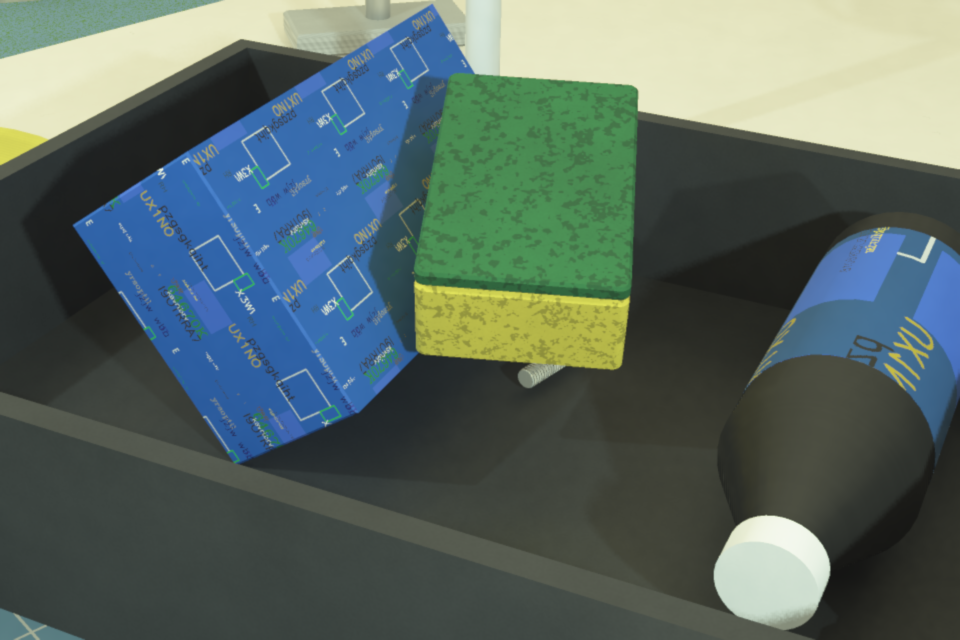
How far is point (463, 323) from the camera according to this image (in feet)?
1.59

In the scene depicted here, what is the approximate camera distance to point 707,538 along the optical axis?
48.6 centimetres

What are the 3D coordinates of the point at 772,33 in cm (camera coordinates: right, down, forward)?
(18.7, -18.4, 94.7)

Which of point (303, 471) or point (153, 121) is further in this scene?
point (153, 121)

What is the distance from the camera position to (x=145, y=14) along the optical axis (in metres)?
3.05

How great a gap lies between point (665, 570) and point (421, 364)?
0.15m

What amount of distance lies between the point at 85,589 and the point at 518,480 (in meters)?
0.15

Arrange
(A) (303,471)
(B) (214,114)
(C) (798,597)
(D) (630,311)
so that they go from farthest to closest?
1. (B) (214,114)
2. (D) (630,311)
3. (A) (303,471)
4. (C) (798,597)

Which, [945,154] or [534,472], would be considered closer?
[534,472]

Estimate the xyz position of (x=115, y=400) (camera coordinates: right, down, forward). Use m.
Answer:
(-0.136, 0.030, 0.552)

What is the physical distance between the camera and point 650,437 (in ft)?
1.76

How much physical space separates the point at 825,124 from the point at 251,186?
43.1 cm

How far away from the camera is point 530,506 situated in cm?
49.9

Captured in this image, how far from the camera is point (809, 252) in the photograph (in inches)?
23.86

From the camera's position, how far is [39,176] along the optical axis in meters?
0.57

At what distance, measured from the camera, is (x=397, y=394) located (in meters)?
0.56

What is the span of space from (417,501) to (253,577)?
0.11 m
